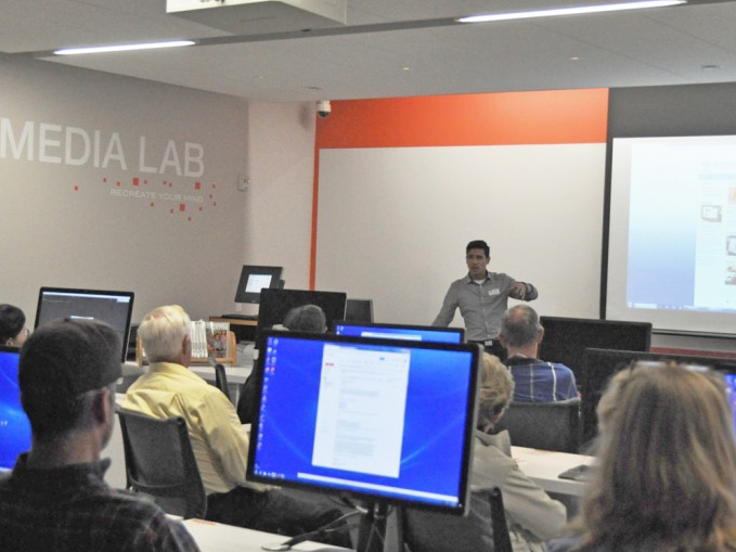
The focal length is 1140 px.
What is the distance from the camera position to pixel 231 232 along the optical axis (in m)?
10.8

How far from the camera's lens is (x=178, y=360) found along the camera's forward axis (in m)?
4.03

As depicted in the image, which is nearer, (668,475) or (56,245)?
(668,475)

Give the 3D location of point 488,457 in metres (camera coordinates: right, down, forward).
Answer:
(0.31, 0.47, 2.94)

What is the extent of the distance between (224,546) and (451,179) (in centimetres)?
812

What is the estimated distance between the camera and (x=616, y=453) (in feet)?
5.49

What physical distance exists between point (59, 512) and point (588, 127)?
27.6ft

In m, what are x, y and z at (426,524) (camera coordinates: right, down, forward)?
(0.15, 0.62, 2.84)

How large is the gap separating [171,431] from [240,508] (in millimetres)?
552

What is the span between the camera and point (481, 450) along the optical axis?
294cm

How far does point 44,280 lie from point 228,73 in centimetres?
217

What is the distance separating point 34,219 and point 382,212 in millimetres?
3452

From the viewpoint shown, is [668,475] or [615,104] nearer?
[668,475]

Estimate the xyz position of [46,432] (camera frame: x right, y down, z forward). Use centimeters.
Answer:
(-53, 26, 190)

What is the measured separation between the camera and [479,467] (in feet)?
9.62

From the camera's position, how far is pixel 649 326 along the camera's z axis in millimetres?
5075

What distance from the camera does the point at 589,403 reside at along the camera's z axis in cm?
403

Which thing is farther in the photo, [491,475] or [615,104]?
[615,104]

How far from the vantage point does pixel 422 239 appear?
1080 cm

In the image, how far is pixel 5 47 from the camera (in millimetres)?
8213

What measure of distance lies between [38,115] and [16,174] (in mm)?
500

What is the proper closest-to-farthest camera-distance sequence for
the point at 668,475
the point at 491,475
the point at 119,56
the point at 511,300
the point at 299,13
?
1. the point at 668,475
2. the point at 491,475
3. the point at 299,13
4. the point at 119,56
5. the point at 511,300

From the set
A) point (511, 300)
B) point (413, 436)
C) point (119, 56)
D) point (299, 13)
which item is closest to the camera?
point (413, 436)
